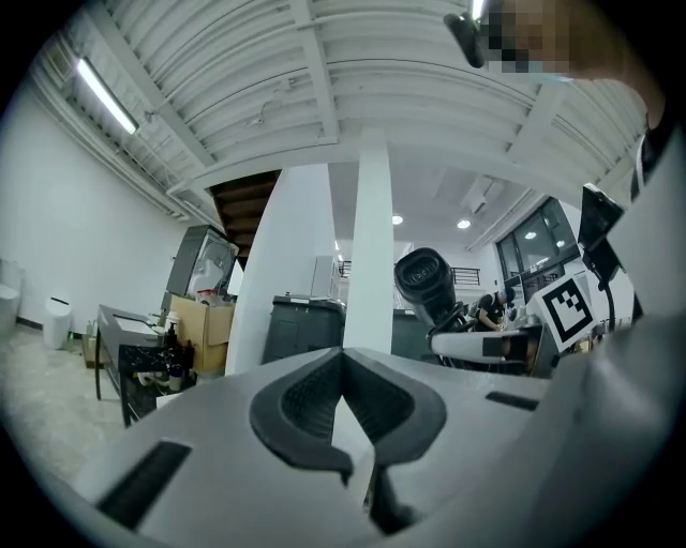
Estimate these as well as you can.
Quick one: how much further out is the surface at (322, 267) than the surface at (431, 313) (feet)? 7.7
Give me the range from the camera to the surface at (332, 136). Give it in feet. 3.8
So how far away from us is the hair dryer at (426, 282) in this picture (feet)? 0.6
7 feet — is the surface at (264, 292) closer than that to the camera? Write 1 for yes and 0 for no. 1
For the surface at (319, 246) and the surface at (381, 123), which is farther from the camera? surface at (319, 246)
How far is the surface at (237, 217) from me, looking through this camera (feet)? 7.2
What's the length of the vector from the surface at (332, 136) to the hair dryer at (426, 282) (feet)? 5.1
